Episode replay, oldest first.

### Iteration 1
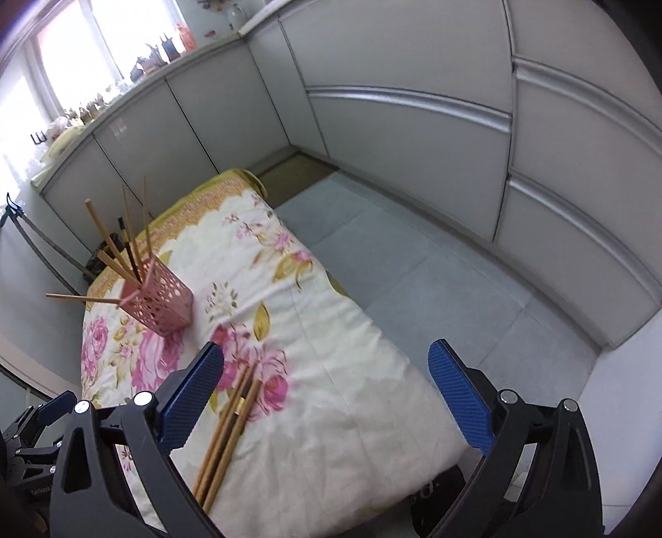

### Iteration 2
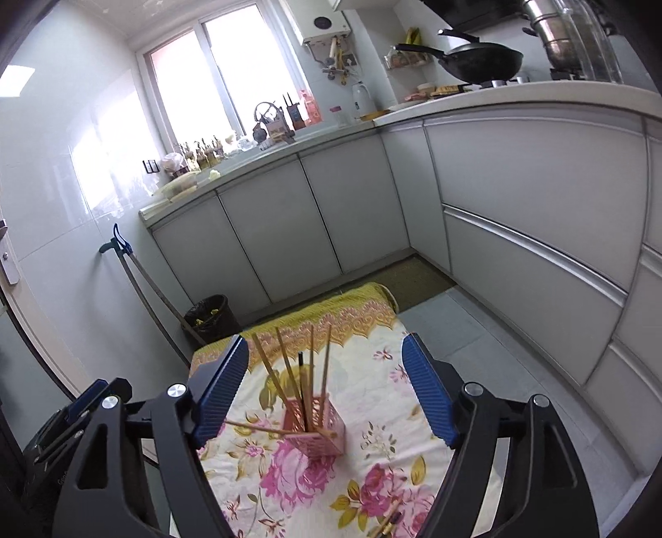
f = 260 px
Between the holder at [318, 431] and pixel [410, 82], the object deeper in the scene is pixel [410, 82].
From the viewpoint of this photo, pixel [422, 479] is 26.4 centimetres away.
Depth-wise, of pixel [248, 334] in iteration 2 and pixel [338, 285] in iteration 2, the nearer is pixel [248, 334] in iteration 2.
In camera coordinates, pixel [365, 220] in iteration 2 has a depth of 123.8 centimetres.
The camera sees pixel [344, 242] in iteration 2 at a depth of 126.5 centimetres.
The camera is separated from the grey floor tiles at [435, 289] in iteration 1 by 60.4 centimetres.
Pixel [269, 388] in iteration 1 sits 24.7 centimetres from the camera.
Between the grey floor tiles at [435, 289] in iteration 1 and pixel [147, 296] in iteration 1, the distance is 60.8 centimetres.
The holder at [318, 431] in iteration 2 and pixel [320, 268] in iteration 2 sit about 102.0 centimetres from each other.
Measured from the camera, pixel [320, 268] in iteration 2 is 130.1 centimetres away.
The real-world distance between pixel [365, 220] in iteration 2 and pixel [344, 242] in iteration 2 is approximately 15.2 centimetres.
